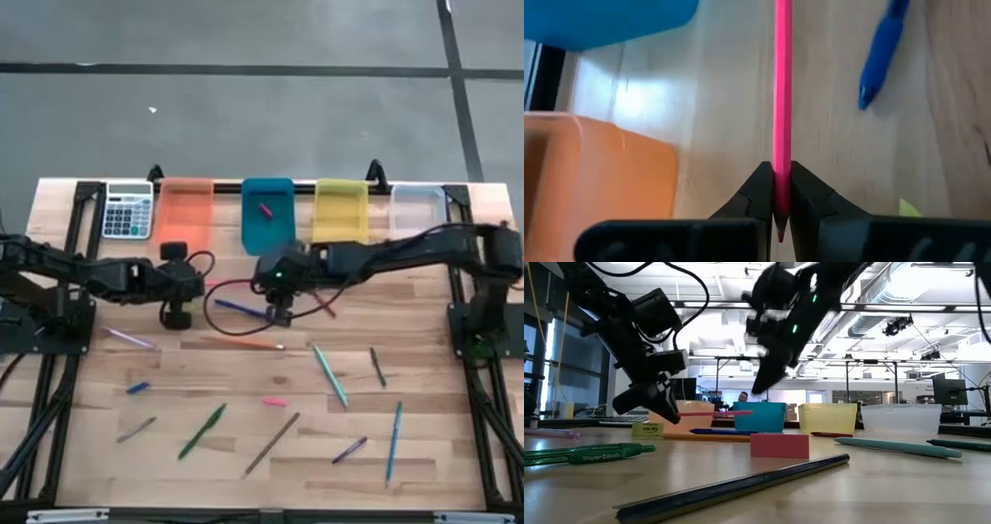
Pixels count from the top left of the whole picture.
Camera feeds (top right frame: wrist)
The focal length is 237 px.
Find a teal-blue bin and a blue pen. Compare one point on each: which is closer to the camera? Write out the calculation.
Teal-blue bin: at (604, 18), depth ≈ 17.4 cm
Blue pen: at (882, 50), depth ≈ 11.7 cm
Comparison: 11.7 < 17.4
Closer to the camera: blue pen
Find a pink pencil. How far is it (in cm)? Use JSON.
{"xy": [782, 86], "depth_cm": 9.3}
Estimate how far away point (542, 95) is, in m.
0.231
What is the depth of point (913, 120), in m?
0.110
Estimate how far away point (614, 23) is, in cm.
18.2
